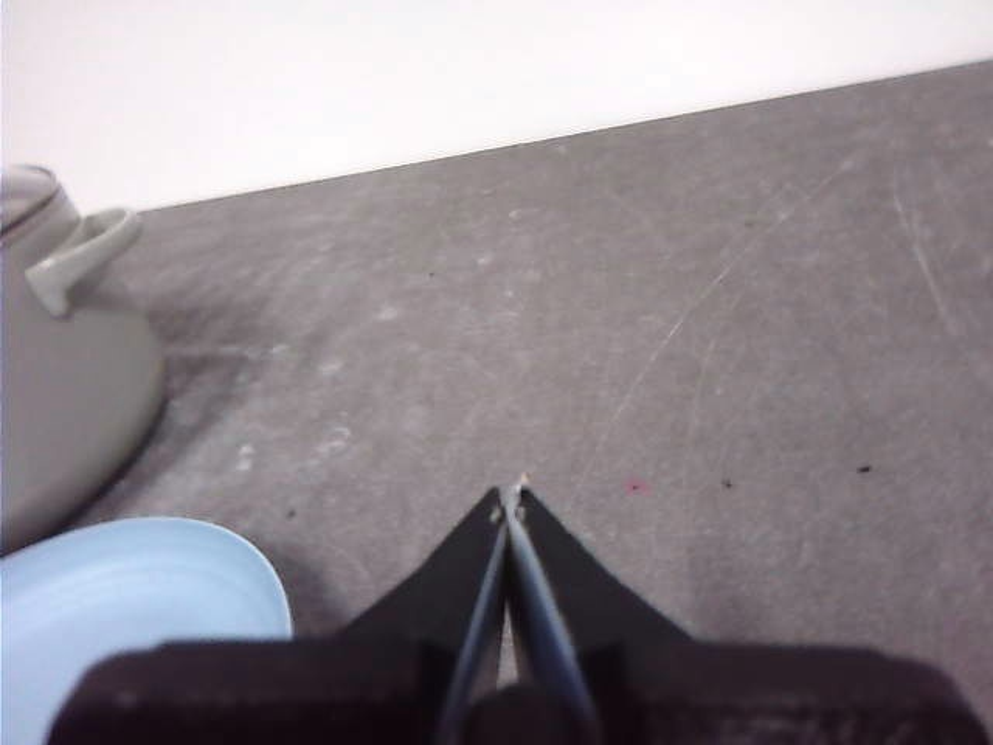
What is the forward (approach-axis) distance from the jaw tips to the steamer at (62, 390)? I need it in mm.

~183 millimeters.

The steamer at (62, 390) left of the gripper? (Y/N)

Y.

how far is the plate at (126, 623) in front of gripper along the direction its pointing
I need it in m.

~0.111 meters.

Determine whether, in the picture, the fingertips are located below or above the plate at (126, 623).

Above.

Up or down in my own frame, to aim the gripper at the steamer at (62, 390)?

Down.

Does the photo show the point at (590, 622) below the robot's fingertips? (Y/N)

Y.

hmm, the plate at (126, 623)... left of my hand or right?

Left.

